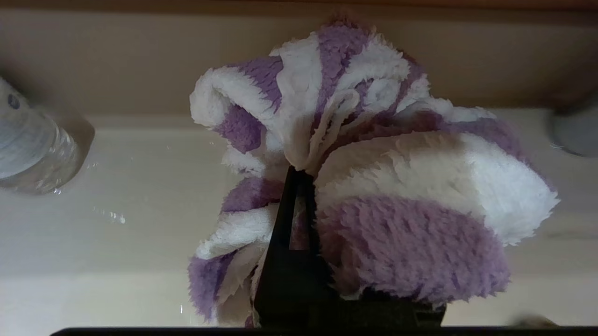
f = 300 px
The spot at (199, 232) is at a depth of 10.9 in.
